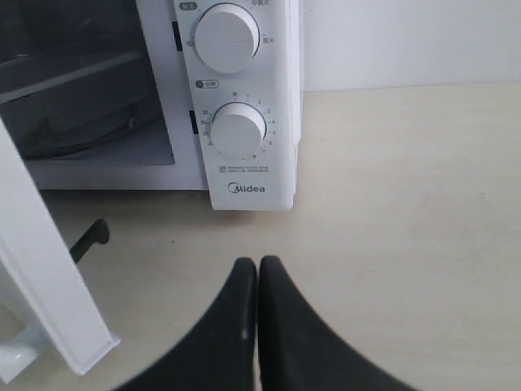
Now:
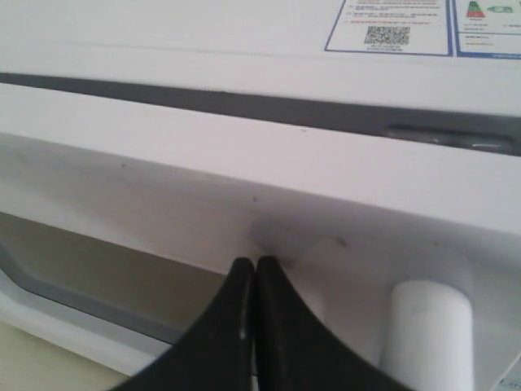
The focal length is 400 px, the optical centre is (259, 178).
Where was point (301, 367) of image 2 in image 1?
on the gripper
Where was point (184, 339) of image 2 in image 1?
on the gripper
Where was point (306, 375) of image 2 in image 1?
on the gripper
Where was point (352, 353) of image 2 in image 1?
on the gripper
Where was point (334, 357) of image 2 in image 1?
on the gripper
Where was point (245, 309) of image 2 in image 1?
on the gripper
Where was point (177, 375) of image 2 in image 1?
on the gripper
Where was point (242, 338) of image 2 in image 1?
on the gripper
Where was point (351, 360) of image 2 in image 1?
on the gripper
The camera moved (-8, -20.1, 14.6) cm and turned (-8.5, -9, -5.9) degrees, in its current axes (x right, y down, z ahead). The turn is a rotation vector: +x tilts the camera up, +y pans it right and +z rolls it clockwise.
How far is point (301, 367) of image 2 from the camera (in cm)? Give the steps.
Match in image 1: it moves with the camera, so can't triangulate
Depth by eye ≈ 6.5 cm
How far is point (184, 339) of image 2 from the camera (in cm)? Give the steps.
Match in image 1: it moves with the camera, so can't triangulate
Depth by eye ≈ 7.5 cm
